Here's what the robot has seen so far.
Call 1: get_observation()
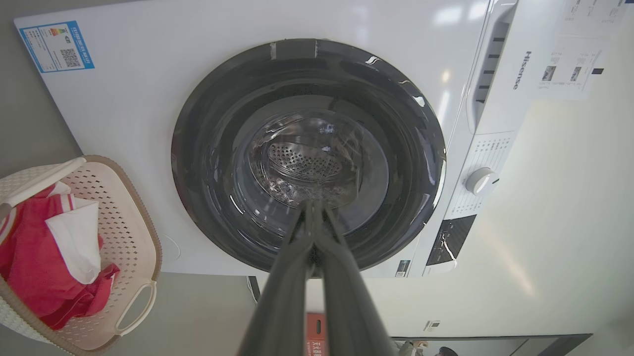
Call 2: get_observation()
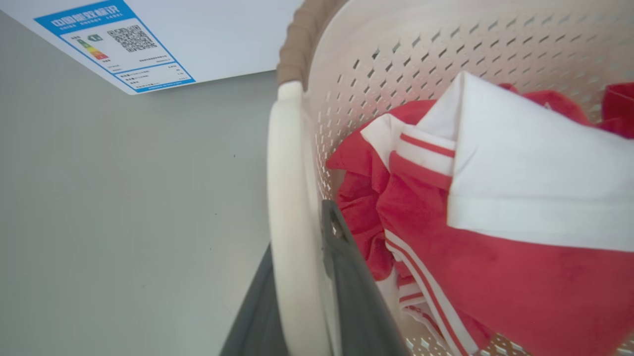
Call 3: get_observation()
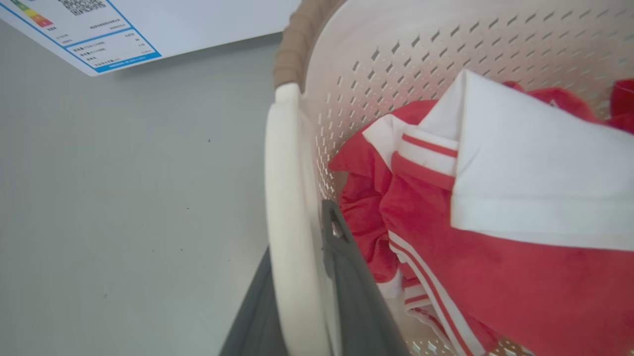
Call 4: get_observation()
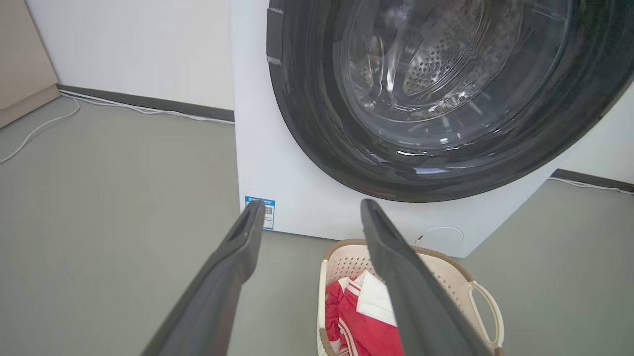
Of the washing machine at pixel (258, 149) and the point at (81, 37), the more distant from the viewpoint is the point at (81, 37).
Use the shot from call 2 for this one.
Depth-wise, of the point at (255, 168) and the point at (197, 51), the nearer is the point at (197, 51).
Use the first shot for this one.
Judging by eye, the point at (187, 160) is 42.7 cm from the camera.
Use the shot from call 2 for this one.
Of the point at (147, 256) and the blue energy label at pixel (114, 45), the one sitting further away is the point at (147, 256).
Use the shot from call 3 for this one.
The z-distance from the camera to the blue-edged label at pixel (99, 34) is 19.1 cm.
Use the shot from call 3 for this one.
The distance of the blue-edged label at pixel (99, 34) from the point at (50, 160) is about 15.8 cm.
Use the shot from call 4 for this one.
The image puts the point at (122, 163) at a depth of 74.5 cm.
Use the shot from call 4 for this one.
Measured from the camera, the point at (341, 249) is 51.5 cm away.
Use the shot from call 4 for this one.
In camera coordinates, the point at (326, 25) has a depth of 30.6 cm.
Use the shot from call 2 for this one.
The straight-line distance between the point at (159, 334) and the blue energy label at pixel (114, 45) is 29.9 cm.
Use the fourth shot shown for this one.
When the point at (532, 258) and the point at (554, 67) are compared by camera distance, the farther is the point at (532, 258).
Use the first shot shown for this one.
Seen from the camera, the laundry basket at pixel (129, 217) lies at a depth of 48.5 cm.
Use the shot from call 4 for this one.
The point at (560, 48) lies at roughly 30.1 cm from the camera.
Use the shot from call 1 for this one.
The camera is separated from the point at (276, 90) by 37.0 cm.
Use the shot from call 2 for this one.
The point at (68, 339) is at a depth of 26.4 cm.
